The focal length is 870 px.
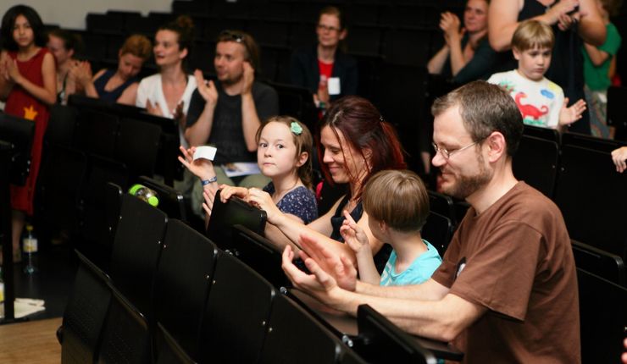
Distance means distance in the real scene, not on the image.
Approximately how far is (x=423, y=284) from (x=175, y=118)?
3.08 m

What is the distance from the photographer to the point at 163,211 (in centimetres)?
297

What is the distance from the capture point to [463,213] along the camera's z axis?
321 centimetres

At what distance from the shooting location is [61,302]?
4.23m

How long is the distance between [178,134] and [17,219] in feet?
3.90

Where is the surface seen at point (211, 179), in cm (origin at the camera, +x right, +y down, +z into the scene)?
(-41, -1, 349)

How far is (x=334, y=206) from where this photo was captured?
9.86 feet

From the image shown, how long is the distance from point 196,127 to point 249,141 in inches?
12.3

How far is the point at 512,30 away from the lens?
3986 millimetres

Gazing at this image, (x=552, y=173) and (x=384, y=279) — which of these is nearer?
(x=384, y=279)

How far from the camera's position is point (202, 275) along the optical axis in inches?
92.3

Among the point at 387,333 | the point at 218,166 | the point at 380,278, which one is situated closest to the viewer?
the point at 387,333

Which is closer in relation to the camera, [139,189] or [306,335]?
[306,335]

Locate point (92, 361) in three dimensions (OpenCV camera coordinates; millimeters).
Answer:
(-608, 496, 2408)

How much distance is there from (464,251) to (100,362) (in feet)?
3.37

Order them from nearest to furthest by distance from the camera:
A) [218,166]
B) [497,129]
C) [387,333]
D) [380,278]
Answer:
1. [387,333]
2. [497,129]
3. [380,278]
4. [218,166]

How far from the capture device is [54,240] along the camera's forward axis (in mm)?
5355

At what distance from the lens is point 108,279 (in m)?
2.41

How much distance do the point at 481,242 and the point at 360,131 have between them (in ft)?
2.92

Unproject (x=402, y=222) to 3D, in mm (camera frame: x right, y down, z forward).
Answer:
(232, 105, 2285)

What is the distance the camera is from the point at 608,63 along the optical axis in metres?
5.10

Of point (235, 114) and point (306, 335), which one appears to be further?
point (235, 114)

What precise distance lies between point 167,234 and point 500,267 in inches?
44.2
